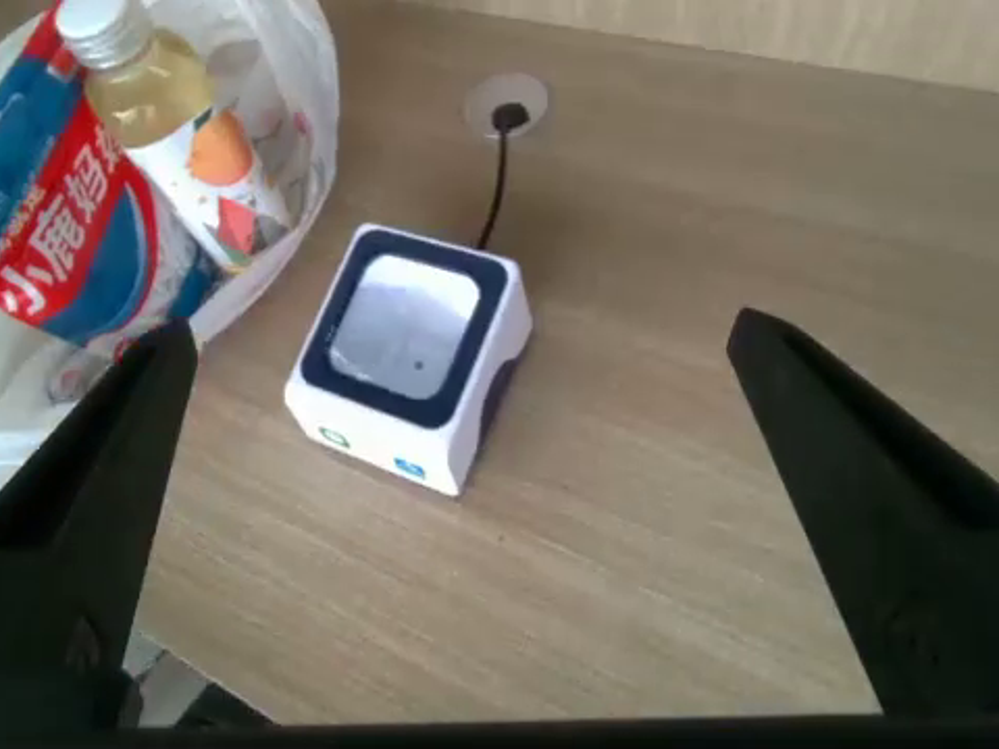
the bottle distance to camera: 34.6 centimetres
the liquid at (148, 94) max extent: 5.6 centimetres
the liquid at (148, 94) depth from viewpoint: 32.7 centimetres
